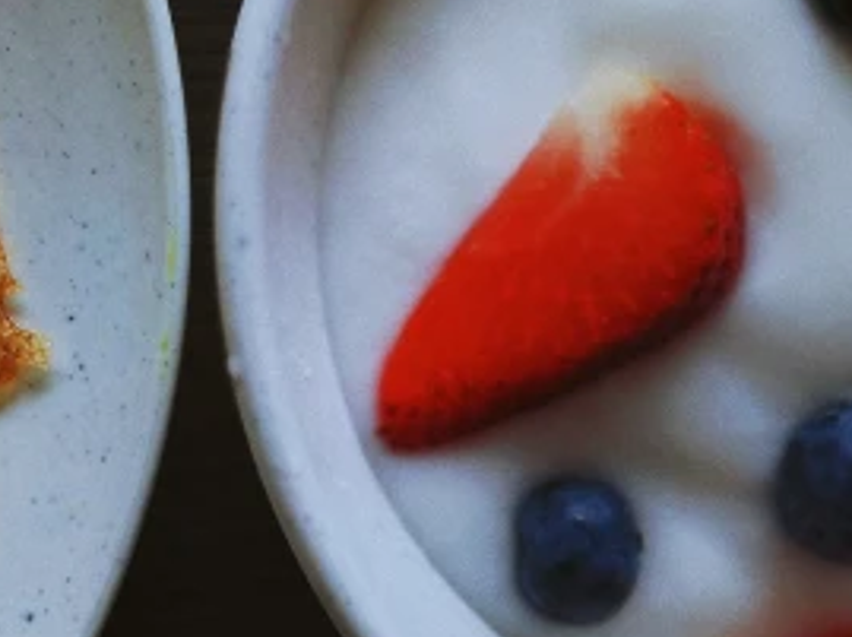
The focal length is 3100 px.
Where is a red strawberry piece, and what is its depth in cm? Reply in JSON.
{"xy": [571, 264], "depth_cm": 29.0}
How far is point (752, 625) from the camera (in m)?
0.301
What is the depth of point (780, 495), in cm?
29.7
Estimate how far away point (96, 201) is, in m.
0.325
